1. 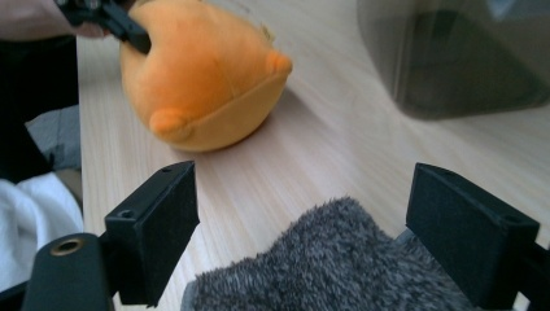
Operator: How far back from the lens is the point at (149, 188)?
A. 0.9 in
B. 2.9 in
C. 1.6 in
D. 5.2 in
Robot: B.
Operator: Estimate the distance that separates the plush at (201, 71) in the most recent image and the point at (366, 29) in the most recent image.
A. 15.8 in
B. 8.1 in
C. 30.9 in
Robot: B.
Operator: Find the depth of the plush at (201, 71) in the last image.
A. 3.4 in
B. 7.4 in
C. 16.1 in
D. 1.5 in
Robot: B.
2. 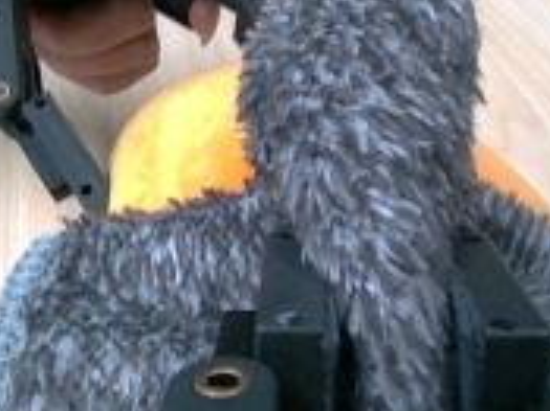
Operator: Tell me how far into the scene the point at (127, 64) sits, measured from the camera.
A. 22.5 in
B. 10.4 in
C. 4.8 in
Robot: B.
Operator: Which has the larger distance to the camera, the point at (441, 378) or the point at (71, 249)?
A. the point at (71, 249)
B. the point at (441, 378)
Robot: A.
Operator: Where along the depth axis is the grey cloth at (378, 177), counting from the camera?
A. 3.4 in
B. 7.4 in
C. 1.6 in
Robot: A.
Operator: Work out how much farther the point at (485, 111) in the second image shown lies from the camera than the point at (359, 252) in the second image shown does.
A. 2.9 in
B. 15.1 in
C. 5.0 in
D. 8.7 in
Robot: D.
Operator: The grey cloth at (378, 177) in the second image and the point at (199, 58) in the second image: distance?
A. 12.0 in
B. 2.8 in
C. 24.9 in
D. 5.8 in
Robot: A.
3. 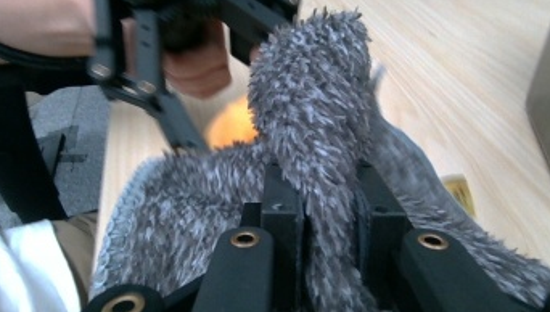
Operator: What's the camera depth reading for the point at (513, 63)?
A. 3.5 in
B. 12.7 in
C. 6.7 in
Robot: B.
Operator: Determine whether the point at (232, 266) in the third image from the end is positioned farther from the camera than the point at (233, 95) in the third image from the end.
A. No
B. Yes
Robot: A.
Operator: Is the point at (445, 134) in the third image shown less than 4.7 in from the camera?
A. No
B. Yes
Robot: A.
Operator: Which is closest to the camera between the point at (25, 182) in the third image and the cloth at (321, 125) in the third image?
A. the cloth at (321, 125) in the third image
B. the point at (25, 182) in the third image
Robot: A.
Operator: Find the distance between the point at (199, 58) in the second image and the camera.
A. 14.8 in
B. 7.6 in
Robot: A.
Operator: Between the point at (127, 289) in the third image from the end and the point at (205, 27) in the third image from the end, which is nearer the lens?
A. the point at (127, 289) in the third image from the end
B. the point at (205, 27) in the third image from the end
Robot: A.
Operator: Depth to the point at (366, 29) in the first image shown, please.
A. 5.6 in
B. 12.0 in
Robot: B.
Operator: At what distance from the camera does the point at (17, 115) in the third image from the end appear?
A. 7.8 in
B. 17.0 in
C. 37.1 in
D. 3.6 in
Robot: B.
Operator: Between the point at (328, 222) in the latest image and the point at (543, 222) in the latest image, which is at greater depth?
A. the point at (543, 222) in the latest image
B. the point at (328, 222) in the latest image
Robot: A.
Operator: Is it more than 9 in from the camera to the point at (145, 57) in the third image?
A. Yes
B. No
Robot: B.
